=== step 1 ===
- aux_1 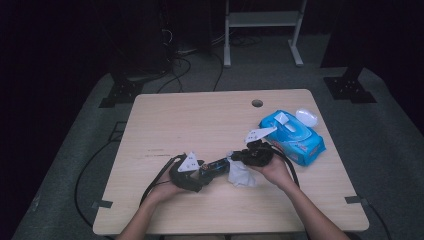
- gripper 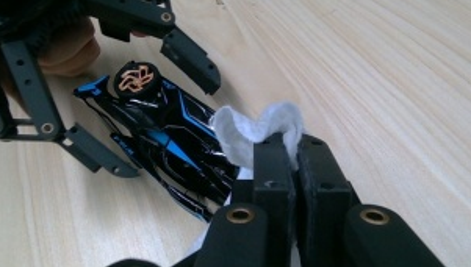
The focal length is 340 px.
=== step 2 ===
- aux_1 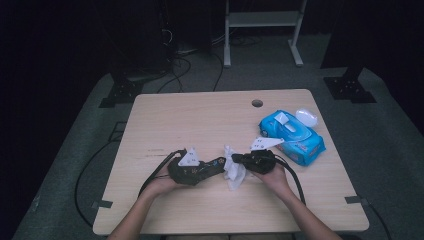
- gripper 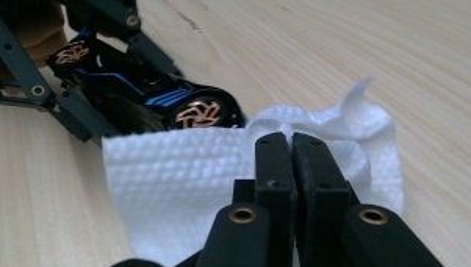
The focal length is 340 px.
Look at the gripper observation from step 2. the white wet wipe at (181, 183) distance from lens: 11cm
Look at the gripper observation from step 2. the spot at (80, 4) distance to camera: 18cm
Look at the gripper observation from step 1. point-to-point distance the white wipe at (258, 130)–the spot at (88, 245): 13cm
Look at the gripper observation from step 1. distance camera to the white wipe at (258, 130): 11cm
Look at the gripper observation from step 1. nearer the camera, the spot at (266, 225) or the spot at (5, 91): the spot at (266, 225)
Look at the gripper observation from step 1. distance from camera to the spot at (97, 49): 24cm
